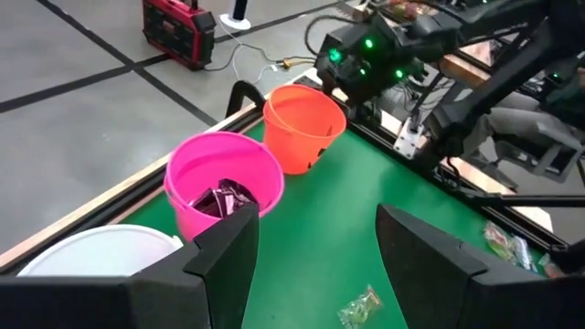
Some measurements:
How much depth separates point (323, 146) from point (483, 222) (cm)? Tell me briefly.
That's about 15.0 cm.
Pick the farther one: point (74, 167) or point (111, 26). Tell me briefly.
Probably point (111, 26).
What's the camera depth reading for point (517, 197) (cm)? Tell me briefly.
Approximately 62.6 cm.
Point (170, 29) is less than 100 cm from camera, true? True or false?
false
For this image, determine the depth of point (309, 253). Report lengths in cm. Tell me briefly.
Depth: 46.9 cm.
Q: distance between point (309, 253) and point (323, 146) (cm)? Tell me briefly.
They're about 17.8 cm apart.
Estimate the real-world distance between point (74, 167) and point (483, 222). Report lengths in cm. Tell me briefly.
Estimated: 159.3 cm.
